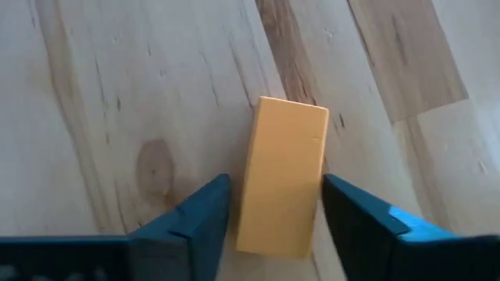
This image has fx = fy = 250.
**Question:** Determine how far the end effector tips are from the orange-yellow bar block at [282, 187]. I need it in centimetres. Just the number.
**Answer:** 1.1

